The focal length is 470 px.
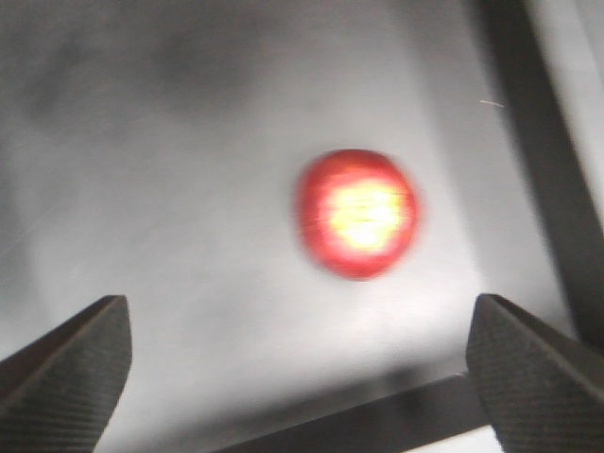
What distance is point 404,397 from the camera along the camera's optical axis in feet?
1.002

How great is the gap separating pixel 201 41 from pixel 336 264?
0.184m

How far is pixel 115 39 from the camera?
32.0 centimetres

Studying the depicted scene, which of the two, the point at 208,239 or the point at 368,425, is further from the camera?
the point at 208,239

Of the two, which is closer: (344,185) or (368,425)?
(344,185)

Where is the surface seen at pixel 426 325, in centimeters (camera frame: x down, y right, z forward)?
(6.6, 8.2, 31.2)

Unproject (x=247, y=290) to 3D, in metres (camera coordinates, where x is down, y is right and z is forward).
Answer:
(0.044, -0.037, 0.319)

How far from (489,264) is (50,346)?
0.910 ft

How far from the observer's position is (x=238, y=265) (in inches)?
12.55

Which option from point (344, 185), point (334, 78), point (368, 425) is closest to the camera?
point (344, 185)

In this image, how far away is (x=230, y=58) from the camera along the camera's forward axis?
0.316 metres

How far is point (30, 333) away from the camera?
0.326m

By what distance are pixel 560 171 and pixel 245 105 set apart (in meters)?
0.201

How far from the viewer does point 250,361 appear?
0.319m

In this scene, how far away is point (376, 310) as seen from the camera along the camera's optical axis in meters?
0.314

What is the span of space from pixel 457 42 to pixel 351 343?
21.1 cm

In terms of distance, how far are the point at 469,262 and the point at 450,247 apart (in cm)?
1.6

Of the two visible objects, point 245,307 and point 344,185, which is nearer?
point 344,185

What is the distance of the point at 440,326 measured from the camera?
312mm

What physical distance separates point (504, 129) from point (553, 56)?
66 mm

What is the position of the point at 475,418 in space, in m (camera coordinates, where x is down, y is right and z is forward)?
(0.104, 0.094, 0.260)

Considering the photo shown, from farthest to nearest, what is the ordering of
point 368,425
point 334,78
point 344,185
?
1. point 334,78
2. point 368,425
3. point 344,185

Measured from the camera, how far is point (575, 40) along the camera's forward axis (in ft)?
0.786
